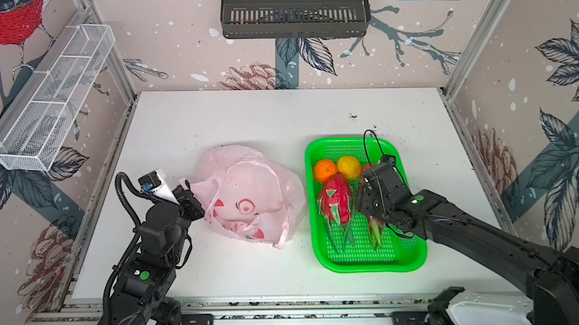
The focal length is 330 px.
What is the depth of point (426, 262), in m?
0.759
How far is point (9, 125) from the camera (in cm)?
67.8
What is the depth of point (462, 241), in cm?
53.8
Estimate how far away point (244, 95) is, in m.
1.267
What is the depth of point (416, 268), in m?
0.750
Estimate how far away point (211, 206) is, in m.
0.757
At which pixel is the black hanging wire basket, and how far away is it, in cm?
(343, 11), 97.4 cm
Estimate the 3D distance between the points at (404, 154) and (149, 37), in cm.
92.1
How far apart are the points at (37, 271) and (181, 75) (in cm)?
72.6
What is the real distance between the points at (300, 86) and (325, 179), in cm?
45.8
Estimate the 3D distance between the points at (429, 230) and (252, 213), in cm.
48.3
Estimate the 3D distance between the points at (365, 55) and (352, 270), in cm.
73.9
